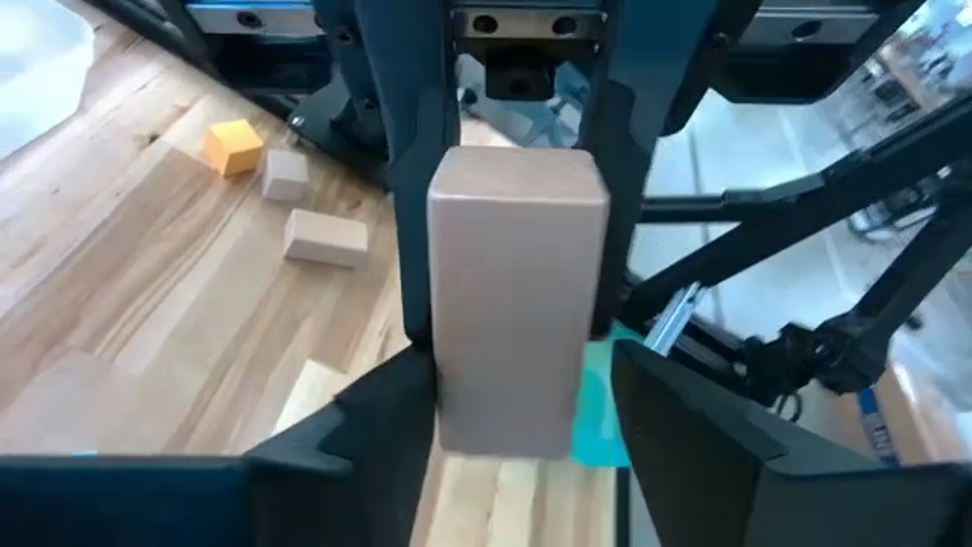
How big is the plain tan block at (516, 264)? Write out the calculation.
Actual size ~ 6.5 cm
Edge pixels: (511, 457), (520, 148)
Size in pixels = sqrt((520 - 511)**2 + (457 - 148)**2) = 309 px
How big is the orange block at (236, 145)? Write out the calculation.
Actual size ~ 4.9 cm
Edge pixels: (206, 154), (262, 139)
Size in pixels = sqrt((262 - 206)**2 + (154 - 139)**2) = 58 px
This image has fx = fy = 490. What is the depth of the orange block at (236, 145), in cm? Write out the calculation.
Depth = focal length * actual size / size in pixels = 490 * 4.9 / 58 = 41.4 cm
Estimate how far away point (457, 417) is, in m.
0.102
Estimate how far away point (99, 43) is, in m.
0.402
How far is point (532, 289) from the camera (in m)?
0.088
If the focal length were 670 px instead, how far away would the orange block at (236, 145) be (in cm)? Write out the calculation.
Depth = focal length * actual size / size in pixels = 670 * 4.9 / 58 = 56.6 cm
